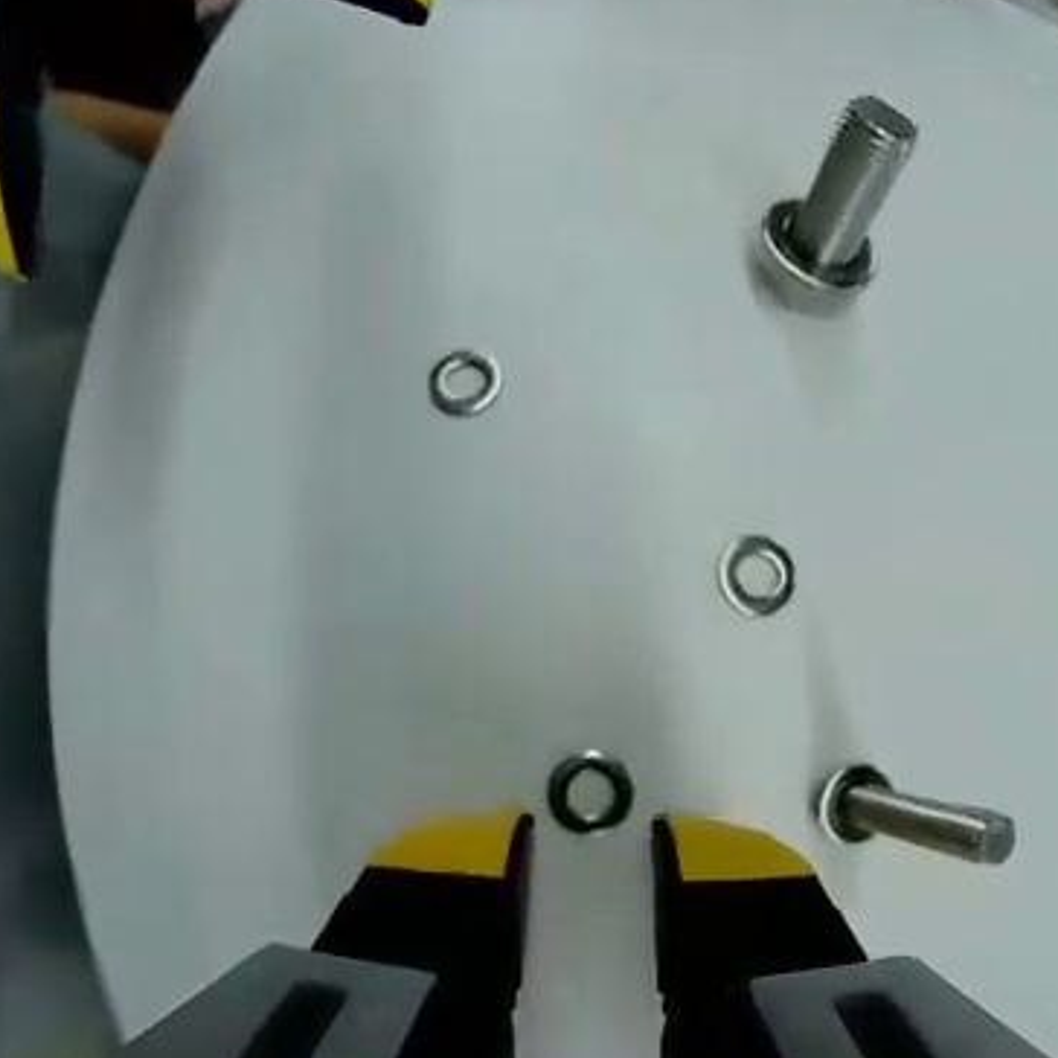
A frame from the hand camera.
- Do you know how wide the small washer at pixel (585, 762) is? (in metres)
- approx. 0.019 metres
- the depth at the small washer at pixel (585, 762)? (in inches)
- approx. 5.1 inches
